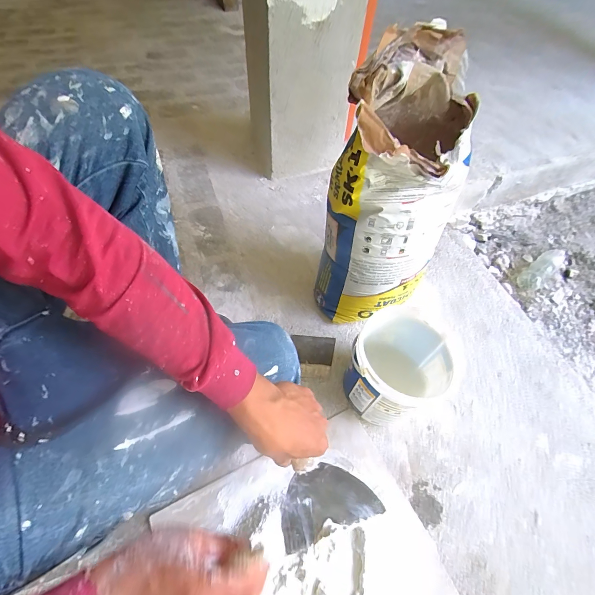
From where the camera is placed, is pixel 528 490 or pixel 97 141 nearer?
pixel 97 141

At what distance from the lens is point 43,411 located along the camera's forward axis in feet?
1.06

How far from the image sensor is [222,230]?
922 mm

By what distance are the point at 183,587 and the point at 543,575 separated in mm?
597

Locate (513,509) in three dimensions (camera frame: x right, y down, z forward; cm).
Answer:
(38.9, 38.2, 57.4)

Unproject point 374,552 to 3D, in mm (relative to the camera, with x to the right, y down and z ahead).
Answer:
(126, 418, 523)

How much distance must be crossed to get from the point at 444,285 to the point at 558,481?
0.45 m

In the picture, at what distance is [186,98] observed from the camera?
1233 mm

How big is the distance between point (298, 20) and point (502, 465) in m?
1.01

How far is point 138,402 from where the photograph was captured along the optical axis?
0.35 m

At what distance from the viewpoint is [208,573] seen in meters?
0.29

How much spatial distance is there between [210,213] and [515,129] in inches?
44.40

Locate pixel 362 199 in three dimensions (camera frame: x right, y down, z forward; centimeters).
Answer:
(10.2, -15.4, 50.4)

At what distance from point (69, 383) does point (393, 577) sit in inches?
22.29

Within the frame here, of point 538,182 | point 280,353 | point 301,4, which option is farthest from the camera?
point 538,182

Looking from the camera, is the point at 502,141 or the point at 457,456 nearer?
the point at 457,456

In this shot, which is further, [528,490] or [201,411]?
[528,490]

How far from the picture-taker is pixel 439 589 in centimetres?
51.8

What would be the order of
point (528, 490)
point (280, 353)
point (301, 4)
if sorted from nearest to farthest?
point (280, 353), point (528, 490), point (301, 4)

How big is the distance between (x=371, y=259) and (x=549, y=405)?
494 mm

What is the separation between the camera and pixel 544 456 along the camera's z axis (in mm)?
620

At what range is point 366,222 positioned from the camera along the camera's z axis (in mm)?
532

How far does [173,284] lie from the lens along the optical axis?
308 mm
